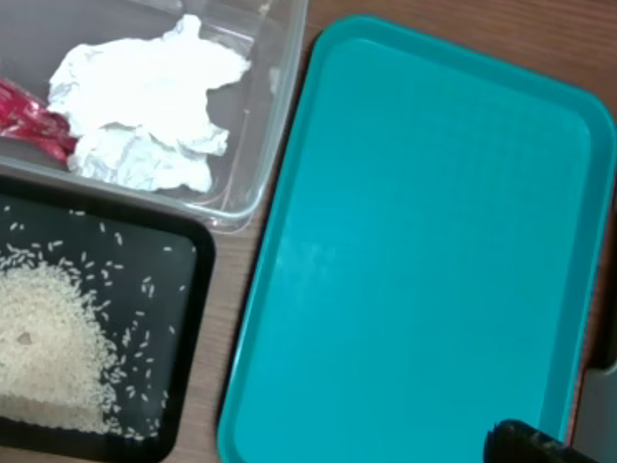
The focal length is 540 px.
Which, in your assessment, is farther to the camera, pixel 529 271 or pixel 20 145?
pixel 529 271

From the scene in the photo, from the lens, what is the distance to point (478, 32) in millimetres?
538

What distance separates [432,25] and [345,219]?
0.663ft

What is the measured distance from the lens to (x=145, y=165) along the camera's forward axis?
401mm

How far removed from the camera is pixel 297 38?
0.37 metres

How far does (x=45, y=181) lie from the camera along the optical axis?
0.38 m

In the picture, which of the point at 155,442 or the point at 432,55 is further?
the point at 432,55

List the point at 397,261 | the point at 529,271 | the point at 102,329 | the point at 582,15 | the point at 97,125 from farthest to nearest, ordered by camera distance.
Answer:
1. the point at 582,15
2. the point at 529,271
3. the point at 397,261
4. the point at 102,329
5. the point at 97,125

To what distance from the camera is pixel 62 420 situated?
390 mm

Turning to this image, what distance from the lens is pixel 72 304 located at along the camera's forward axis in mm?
400

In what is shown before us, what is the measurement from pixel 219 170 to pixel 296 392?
196 mm

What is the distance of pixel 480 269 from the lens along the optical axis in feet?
1.68

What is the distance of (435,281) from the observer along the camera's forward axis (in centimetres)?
49.7

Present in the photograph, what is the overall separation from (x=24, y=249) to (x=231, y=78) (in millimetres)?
216

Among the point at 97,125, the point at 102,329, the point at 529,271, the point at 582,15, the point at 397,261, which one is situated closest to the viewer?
the point at 97,125

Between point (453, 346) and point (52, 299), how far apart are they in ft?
1.13

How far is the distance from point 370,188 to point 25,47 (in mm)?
311

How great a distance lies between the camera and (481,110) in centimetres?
52.9

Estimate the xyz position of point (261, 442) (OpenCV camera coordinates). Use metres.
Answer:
(-0.039, 0.174, 0.437)

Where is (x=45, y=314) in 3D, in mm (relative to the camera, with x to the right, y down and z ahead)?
(-204, 64, 393)

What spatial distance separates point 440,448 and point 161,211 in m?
0.32

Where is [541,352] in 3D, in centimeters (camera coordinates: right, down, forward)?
(21.0, 11.1, 52.1)

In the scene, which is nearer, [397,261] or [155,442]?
[155,442]
